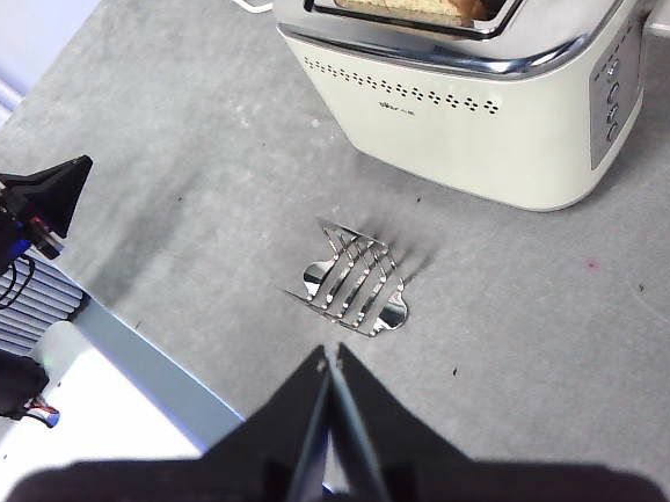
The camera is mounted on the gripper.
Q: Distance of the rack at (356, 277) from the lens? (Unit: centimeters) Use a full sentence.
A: The rack at (356, 277) has a depth from the camera of 47.8 cm.
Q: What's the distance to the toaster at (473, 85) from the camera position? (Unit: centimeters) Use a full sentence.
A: Along the camera's viewing axis, the toaster at (473, 85) is 31.2 cm out.
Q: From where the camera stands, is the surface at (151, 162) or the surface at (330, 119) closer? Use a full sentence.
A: Measured from the camera, the closer of the surface at (151, 162) and the surface at (330, 119) is the surface at (330, 119).
